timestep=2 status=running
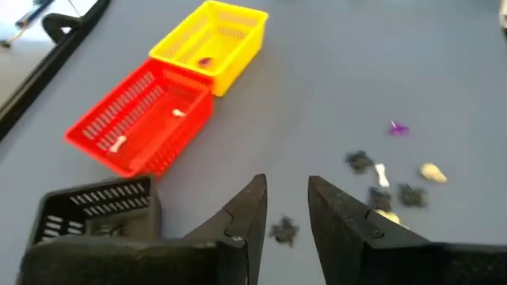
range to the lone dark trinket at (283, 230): 10.4 inches
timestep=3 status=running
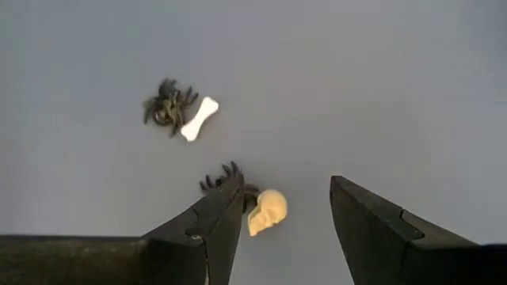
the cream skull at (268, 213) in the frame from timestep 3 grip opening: 0.8 inches
